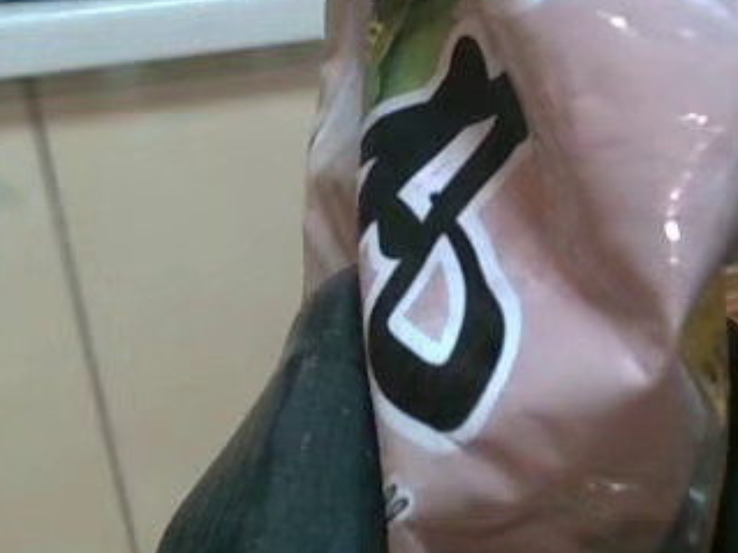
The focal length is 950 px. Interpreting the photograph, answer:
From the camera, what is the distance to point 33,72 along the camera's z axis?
60.0 cm

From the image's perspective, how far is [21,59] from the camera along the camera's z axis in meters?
0.595

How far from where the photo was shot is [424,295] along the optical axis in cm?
6.7

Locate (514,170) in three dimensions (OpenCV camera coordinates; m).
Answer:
(0.010, -0.007, 0.065)

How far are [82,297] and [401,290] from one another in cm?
64.8

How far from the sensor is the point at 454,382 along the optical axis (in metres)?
0.063

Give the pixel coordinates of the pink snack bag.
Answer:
[549, 135]

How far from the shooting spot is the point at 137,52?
0.616 meters

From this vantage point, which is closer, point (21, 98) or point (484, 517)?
point (484, 517)

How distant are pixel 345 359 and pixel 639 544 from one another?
0.081 feet

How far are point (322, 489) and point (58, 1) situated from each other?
0.670m

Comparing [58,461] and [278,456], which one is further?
[58,461]

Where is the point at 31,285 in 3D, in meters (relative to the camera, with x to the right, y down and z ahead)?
(-0.233, 0.006, 0.668)

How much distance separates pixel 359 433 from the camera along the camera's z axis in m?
0.066

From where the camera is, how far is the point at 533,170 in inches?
2.51

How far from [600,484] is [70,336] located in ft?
2.207

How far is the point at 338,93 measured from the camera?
11.9 centimetres
